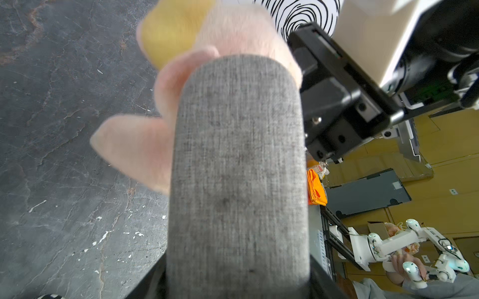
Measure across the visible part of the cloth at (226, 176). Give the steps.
Actual span: about 5.6 cm
Opposite edges: (171, 176), (304, 176)
Apparent span = 304 - 171 = 133 px
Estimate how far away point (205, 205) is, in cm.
6.8
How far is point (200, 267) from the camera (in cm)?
6.4
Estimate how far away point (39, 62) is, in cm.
23.0
